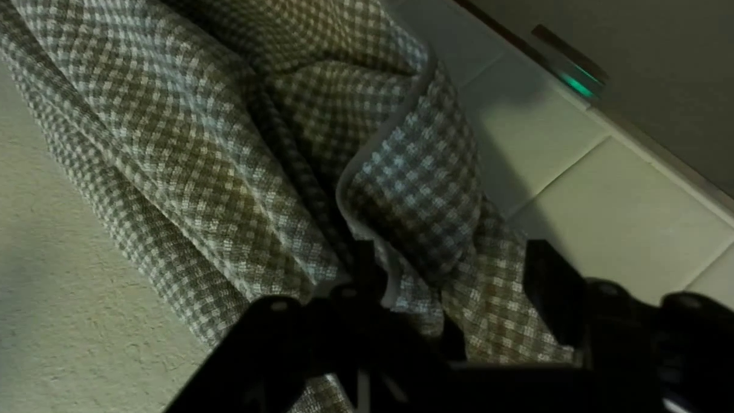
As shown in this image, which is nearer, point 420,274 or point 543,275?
point 543,275

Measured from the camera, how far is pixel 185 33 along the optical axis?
21.8 centimetres

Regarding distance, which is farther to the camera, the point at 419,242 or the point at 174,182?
the point at 174,182

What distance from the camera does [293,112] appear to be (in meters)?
0.249

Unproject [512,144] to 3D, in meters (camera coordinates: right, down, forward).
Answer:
(0.114, -0.048, 0.345)

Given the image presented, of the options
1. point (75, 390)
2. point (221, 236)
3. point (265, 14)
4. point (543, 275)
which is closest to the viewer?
point (543, 275)

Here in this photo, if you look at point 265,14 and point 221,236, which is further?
point 265,14

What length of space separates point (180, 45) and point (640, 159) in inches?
12.36

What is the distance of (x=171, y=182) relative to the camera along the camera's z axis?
0.720ft

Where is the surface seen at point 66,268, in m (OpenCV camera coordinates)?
(-0.254, 0.053, 0.378)

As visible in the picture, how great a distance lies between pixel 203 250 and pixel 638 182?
297 mm

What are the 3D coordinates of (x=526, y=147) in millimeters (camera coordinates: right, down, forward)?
(123, -45, 342)

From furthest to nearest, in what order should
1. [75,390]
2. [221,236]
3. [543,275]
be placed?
[75,390], [221,236], [543,275]

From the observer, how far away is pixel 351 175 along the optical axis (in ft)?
0.637

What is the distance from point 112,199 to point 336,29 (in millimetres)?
173

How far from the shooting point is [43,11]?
0.807 feet

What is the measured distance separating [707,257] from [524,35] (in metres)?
0.289

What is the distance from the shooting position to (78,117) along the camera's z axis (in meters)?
0.254

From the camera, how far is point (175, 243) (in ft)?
0.853

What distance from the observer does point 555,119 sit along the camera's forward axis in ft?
1.136

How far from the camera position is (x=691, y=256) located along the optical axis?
296 mm

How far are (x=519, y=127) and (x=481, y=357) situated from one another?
21.5cm

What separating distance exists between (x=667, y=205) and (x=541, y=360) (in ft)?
0.632
